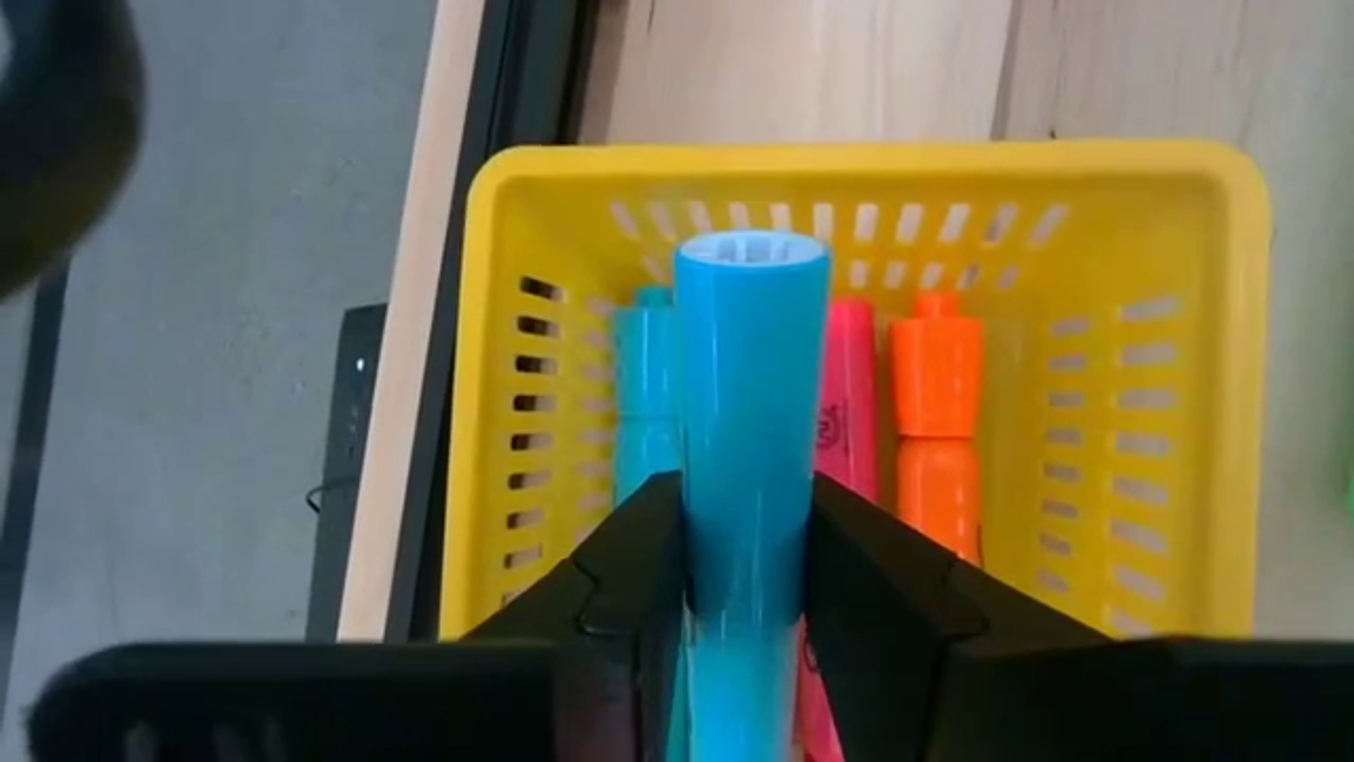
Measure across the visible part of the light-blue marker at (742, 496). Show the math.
Actual span: about 1.6 cm
Edges: (684, 496), (809, 496)
Span in pixels = 809 - 684 = 125 px
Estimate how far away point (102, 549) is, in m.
1.33
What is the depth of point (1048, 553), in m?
0.13
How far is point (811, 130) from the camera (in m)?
0.16
